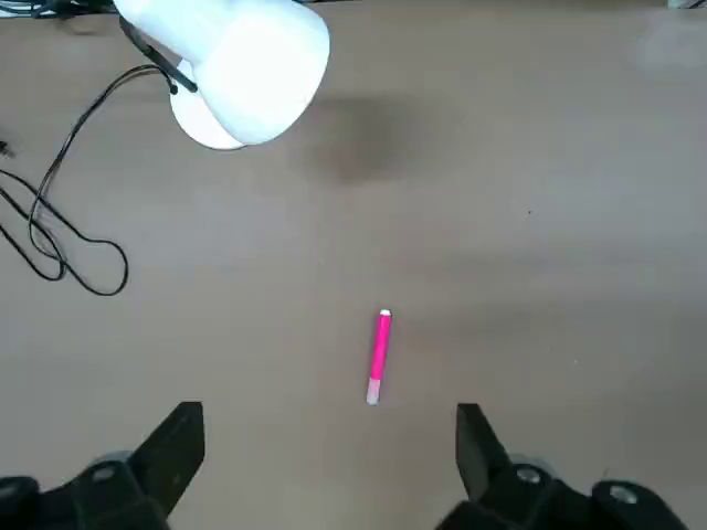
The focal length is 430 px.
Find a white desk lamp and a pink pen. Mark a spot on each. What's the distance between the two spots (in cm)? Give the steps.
White desk lamp: at (238, 66), depth ~ 29.0 cm
Pink pen: at (378, 356), depth ~ 59.1 cm
Gap in the image plane ~ 27.9 cm
Depth gap = 59.1 - 29.0 = 30.1 cm
Straight-line distance = sqrt(gap in the image plane**2 + depth gap**2) = sqrt(27.9**2 + 30.1**2) = 41.0 cm
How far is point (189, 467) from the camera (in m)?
0.13
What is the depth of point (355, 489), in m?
0.61
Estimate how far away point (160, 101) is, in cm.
57.4
